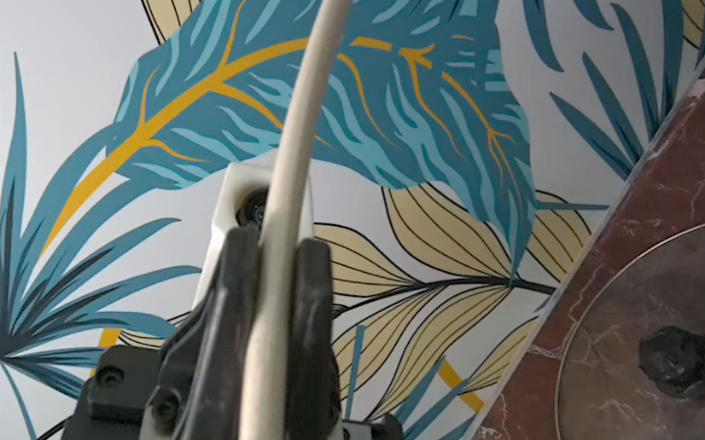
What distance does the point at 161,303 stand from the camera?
54.1 centimetres

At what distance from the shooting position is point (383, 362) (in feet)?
2.09

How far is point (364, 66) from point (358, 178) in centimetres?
9.8

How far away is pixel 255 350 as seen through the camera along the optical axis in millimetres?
94

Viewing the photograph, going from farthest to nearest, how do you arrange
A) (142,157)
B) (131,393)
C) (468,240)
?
(468,240) → (142,157) → (131,393)

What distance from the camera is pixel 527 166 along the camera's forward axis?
2.108 feet

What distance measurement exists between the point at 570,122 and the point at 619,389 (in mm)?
264

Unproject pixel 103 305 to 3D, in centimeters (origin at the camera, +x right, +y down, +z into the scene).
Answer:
(-24.3, 7.7, 52.3)

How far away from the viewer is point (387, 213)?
602 mm

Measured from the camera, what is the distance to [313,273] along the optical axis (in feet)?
0.32

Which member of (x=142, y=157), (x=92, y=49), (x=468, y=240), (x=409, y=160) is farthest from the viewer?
(x=468, y=240)

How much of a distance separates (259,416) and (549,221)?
0.62 m

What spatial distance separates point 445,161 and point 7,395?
49.0cm

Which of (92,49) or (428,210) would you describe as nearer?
(92,49)

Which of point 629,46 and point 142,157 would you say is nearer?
point 142,157

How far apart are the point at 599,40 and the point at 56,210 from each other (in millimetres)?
553

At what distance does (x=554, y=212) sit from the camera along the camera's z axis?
0.66 m

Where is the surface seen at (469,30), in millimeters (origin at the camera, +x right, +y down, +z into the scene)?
(104, -166, 592)

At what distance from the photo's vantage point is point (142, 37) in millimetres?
487

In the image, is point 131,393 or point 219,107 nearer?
point 131,393

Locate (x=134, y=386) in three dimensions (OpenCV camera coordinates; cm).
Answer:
(-6.2, 4.4, 15.2)

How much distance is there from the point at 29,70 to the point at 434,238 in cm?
41.4

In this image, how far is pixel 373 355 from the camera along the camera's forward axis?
63.0 cm
